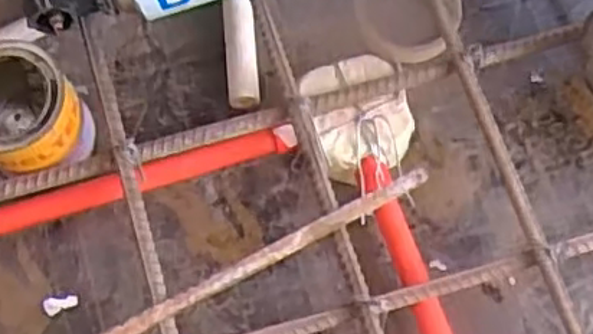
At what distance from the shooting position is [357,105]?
661 millimetres

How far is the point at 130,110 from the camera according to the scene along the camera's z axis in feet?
2.348

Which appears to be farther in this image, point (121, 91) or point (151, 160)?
point (121, 91)

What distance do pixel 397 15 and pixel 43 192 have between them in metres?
0.334

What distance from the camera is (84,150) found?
685 millimetres

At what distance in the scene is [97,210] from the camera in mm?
678

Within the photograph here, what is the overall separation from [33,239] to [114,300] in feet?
0.269

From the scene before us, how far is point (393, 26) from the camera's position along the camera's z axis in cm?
73.3

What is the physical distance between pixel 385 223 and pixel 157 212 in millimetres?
183

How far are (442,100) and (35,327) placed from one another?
37.9 centimetres

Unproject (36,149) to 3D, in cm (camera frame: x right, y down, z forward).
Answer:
(-19.1, -1.3, 61.4)

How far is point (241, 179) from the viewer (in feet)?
2.261

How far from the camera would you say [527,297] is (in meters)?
0.658

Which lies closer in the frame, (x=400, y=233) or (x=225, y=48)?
(x=400, y=233)

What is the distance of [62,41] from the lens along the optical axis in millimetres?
739

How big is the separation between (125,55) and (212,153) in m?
0.143

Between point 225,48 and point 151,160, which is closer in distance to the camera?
point 151,160

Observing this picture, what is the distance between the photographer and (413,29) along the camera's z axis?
728mm

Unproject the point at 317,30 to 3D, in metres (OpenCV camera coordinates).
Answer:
(0.018, -0.121, 0.746)

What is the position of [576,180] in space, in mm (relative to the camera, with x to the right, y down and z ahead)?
(227, 11, 689)

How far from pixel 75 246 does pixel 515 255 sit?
349 millimetres
